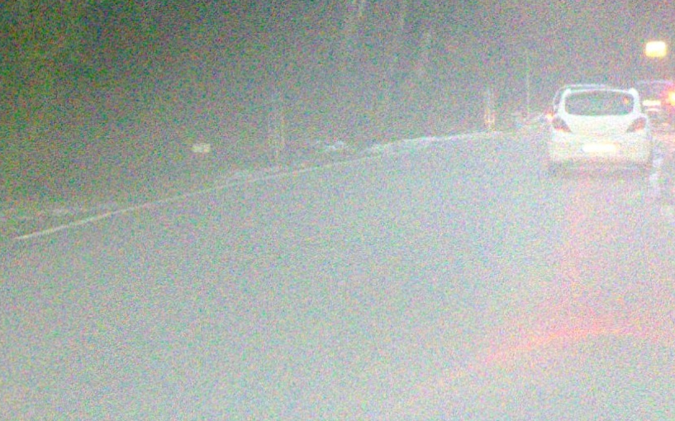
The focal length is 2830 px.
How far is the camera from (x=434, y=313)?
741 inches

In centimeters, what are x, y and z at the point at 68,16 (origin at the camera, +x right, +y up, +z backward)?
(-346, 248, -3643)

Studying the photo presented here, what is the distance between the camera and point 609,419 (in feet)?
43.0

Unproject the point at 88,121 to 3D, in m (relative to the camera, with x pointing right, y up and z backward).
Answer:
(-3.84, 1.36, -43.72)

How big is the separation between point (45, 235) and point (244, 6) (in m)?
34.1

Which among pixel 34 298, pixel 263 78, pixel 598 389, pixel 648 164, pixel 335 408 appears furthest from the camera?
pixel 263 78

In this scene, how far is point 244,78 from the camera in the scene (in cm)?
6153

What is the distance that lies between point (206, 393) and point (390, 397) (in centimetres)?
89

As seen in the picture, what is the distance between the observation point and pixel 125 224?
29.4 meters

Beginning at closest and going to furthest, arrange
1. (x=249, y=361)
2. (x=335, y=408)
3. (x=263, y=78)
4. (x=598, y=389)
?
1. (x=335, y=408)
2. (x=598, y=389)
3. (x=249, y=361)
4. (x=263, y=78)

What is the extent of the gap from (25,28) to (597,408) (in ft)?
72.2

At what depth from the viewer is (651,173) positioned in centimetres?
4568

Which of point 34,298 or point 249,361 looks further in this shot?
point 34,298

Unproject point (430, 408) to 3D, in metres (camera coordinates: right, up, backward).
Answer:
(0.45, -0.94, -13.53)

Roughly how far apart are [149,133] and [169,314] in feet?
102

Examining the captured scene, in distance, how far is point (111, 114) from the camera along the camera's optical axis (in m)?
45.0

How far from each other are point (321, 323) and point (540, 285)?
164 inches

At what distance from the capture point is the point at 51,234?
90.8 ft

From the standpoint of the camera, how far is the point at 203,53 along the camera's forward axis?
50.8 metres

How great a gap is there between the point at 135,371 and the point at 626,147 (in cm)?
3166

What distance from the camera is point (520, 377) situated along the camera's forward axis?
1455cm

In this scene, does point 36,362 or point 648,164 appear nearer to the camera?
point 36,362
